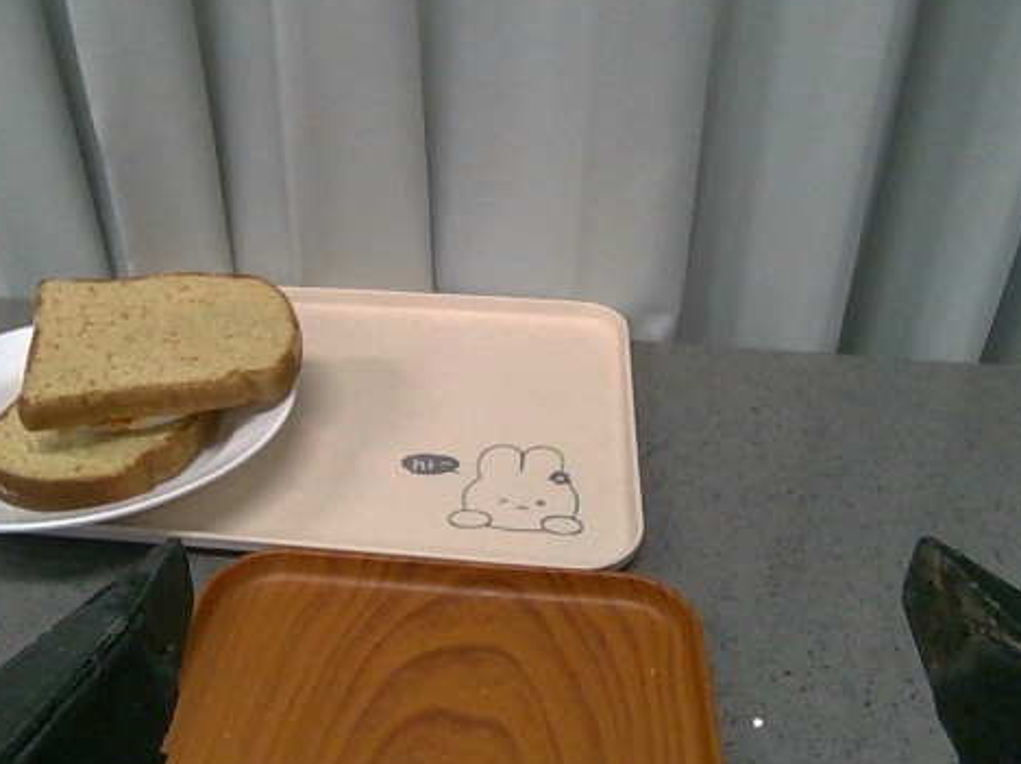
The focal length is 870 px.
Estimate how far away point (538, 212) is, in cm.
58.6
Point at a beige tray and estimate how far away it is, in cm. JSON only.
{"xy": [462, 425], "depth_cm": 52.5}
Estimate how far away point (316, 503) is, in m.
0.466
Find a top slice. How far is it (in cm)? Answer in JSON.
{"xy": [151, 344], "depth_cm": 45.6}
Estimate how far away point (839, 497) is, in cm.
47.1
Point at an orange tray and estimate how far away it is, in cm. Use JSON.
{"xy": [388, 715], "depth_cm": 35.2}
